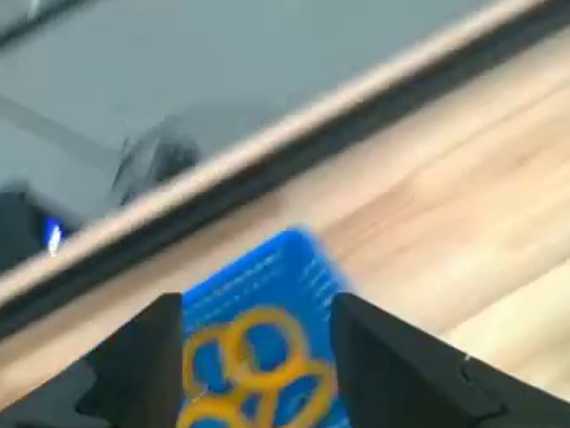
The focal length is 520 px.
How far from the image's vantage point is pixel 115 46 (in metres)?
1.327

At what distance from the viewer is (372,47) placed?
4.264ft

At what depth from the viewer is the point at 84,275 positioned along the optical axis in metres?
0.322

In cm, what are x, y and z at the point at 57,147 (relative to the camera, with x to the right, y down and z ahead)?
(-57.3, -16.7, 125.4)

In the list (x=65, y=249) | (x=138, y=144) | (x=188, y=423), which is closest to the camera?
(x=188, y=423)

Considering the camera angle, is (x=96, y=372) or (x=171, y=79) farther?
(x=171, y=79)

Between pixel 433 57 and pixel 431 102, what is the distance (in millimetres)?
29

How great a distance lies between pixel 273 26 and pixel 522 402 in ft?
4.449

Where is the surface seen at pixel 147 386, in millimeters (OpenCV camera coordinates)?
(-19, 24, 69)

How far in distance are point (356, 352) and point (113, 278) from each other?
0.265 metres

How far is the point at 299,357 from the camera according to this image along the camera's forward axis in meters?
0.295

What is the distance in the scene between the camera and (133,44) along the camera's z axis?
4.355 feet

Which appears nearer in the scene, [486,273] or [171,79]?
[486,273]

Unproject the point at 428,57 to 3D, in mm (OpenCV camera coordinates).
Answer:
(90, -100, 353)

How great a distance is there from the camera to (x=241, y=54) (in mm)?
1311

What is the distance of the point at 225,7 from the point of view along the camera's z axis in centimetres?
135.0

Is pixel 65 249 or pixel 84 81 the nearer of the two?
pixel 65 249

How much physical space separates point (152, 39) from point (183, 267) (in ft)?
3.769

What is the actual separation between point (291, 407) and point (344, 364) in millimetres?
202

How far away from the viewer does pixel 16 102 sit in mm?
1290

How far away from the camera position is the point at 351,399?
0.314 ft

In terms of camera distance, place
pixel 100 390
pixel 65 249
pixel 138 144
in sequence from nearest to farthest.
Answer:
pixel 100 390 < pixel 65 249 < pixel 138 144

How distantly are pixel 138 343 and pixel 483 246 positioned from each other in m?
0.287
